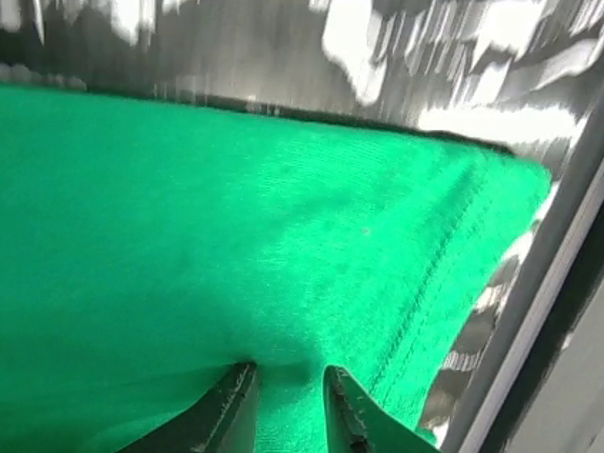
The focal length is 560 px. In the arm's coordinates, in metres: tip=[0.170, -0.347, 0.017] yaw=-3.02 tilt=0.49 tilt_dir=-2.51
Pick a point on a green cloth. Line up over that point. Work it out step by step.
Green cloth: pixel (59, 262)
Where the gripper would land: (281, 373)
Error right in the image: about -0.047 m
Error up in the image: about 0.046 m
Image right, in the arm's axes = (cos(yaw), sin(yaw)) = (cos(-3.02), sin(-3.02)) = (-0.993, -0.121)
Image up, in the arm's axes = (-sin(yaw), cos(yaw)) = (0.121, -0.993)
Move = error right * image right + error up * image up = -0.047 * (-0.993, -0.121) + 0.046 * (0.121, -0.993) = (0.052, -0.040) m
Goal = tip + move = (0.170, -0.347) + (0.052, -0.040) = (0.222, -0.387) m
Length of the move = sqrt(0.052^2 + (-0.040)^2) = 0.066 m
Lined up already (within 0.02 m)? 0.066 >= 0.02, so no
